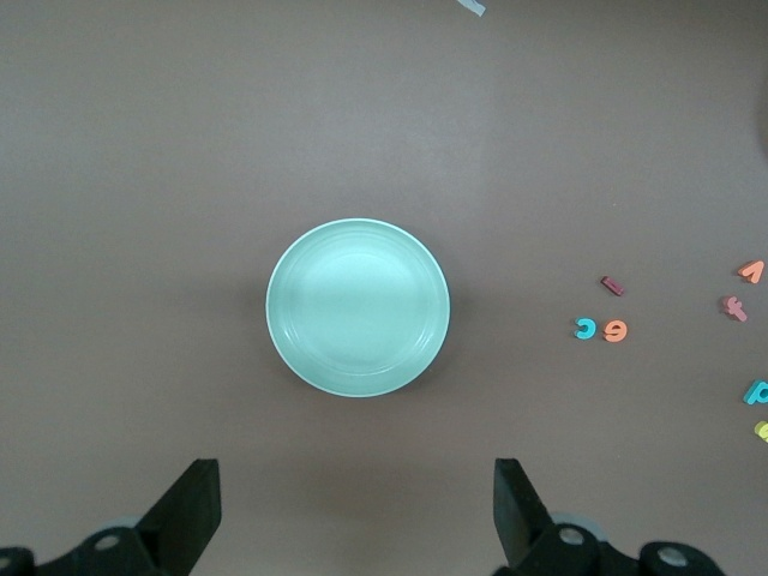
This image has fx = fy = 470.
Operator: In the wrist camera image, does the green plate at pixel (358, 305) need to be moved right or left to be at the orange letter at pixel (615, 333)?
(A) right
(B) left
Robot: A
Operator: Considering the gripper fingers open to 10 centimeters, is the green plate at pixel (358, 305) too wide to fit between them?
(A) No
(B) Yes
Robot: B
